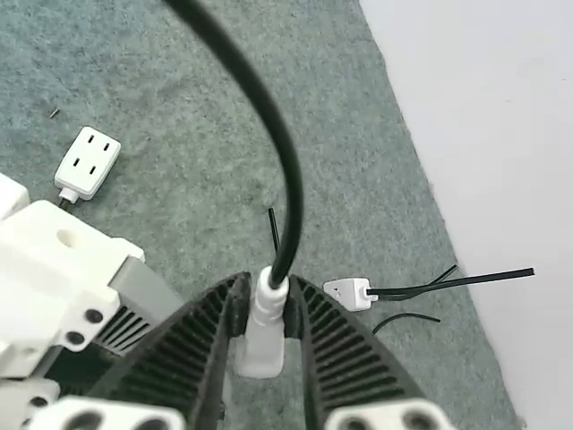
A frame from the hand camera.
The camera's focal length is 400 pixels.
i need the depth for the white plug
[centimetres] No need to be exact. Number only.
13
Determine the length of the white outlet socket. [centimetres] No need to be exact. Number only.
6
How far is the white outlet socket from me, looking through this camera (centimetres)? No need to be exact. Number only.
30
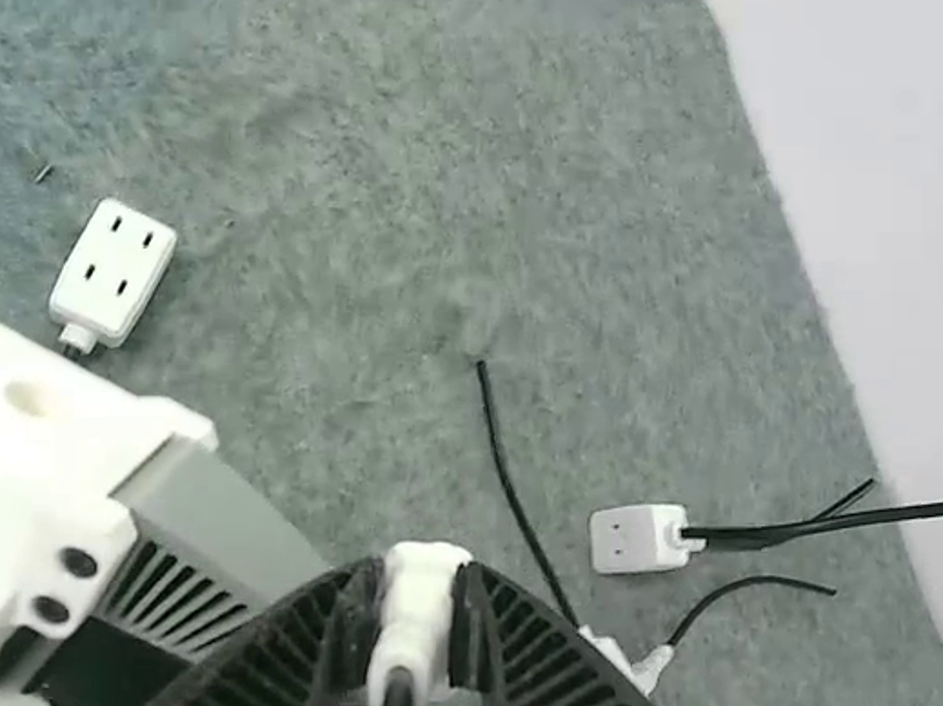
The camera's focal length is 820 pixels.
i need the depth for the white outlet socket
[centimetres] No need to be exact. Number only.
30
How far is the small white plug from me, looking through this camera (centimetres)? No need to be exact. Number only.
12
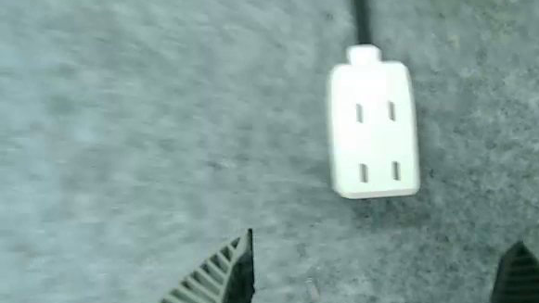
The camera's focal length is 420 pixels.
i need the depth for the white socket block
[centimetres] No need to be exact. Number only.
15
